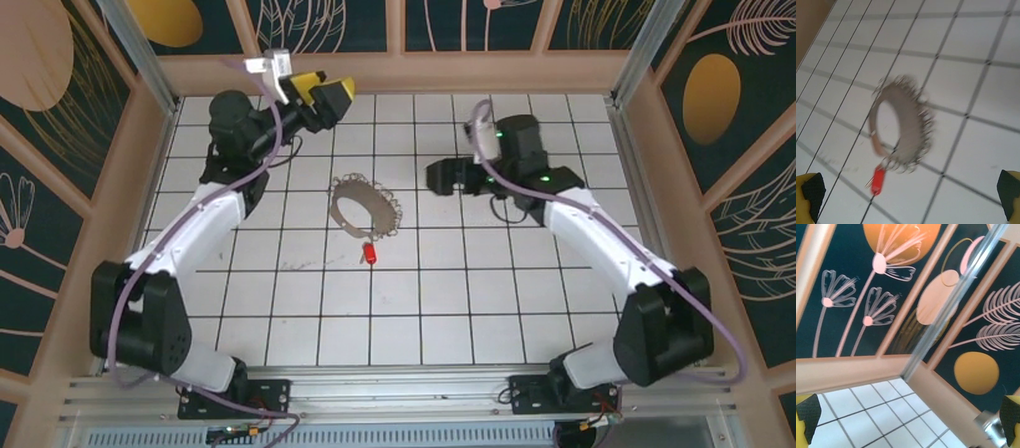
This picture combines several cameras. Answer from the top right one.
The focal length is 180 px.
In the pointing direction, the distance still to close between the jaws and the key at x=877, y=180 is 18 centimetres.
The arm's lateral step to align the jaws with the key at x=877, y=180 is 5 centimetres to the left.
